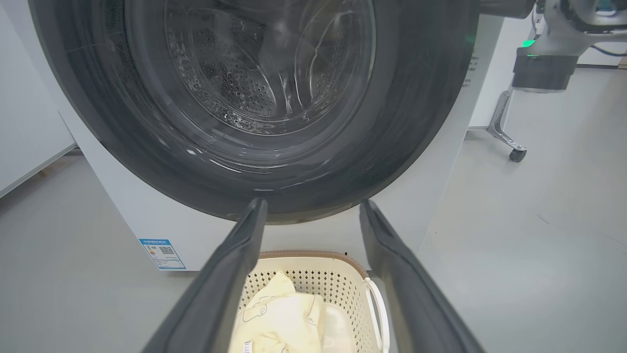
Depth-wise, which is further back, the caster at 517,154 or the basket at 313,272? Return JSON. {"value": "caster"}
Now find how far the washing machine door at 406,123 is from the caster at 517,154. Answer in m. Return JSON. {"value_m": 0.943}
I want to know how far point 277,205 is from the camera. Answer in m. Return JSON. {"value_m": 0.371}
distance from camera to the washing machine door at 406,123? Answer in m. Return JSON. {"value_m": 0.291}
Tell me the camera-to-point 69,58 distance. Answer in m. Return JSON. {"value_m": 0.260}
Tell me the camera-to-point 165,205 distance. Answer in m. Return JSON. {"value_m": 0.422}
